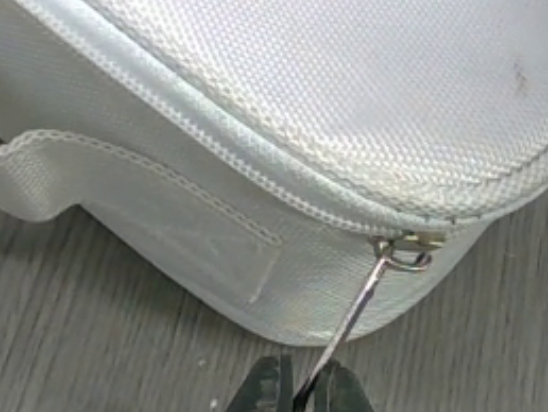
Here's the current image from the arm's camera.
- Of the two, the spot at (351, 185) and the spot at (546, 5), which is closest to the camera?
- The spot at (351, 185)
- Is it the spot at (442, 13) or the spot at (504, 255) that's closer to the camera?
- The spot at (442, 13)
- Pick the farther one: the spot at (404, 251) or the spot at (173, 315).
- The spot at (173, 315)
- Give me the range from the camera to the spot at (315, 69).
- Approximately 0.153 m
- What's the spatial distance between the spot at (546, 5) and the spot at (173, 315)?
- Approximately 0.122 m
